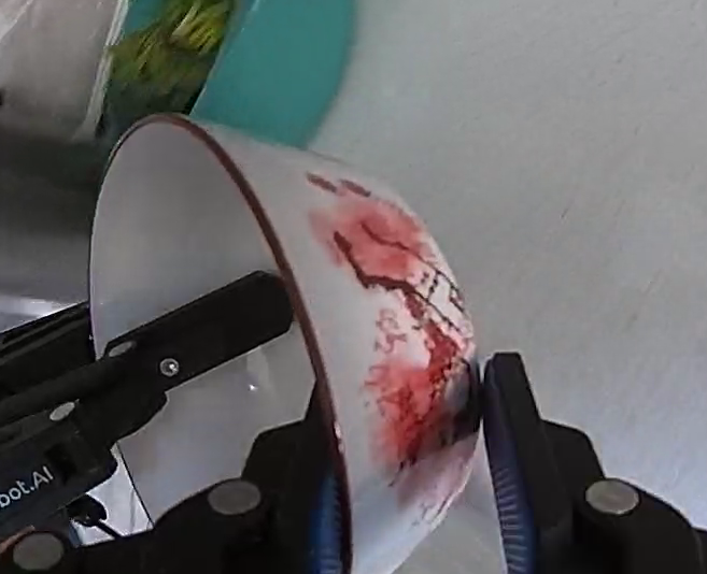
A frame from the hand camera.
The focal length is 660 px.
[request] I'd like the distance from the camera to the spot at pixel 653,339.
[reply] 21.1 centimeters.
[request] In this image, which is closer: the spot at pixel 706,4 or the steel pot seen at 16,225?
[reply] It looks like the spot at pixel 706,4 is nearer.
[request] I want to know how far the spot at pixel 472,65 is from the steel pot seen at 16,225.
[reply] Just about 28.5 centimeters.
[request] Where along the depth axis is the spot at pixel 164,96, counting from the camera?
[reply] Roughly 37.0 centimeters from the viewpoint.
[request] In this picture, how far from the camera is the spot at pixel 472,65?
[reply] About 29.0 centimeters from the camera.
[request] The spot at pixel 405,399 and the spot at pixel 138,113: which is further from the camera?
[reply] The spot at pixel 138,113, I'd say.
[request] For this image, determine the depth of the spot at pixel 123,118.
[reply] It's 40.3 centimeters away.
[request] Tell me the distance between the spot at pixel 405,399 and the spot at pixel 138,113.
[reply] Best guess: 34.8 centimeters.
